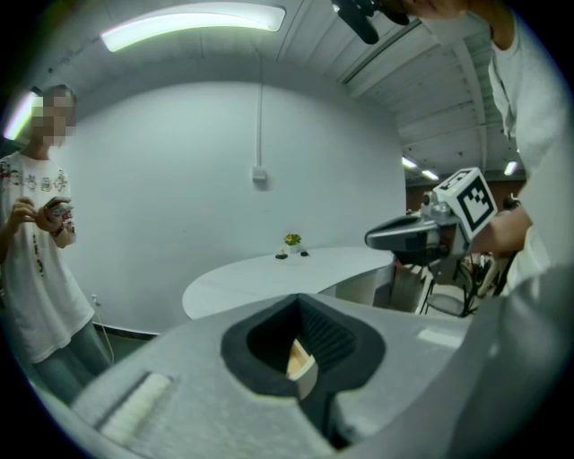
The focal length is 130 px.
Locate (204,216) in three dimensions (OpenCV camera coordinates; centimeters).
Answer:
(-54.7, -6.9, 78.0)

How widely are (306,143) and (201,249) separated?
1.077 meters

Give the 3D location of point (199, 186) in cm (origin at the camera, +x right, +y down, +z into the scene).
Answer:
(-57.4, -25.8, 75.2)

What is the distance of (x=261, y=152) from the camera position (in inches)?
33.66

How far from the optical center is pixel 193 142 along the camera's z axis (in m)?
0.697

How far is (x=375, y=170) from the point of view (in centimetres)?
122.6

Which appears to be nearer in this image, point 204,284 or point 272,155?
point 204,284

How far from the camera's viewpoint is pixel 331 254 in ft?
2.933

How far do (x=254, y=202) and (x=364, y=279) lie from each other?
85.6 centimetres

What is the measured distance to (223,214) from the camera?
0.821m

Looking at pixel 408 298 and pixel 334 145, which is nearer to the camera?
pixel 334 145

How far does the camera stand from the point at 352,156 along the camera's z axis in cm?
111.1

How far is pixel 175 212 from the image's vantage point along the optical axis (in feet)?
2.337

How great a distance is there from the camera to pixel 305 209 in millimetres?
1002

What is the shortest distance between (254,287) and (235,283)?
9.8 centimetres

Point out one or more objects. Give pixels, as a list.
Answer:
- drawer (299,360)

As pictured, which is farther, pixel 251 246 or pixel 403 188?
pixel 403 188

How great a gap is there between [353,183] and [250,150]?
91.2cm
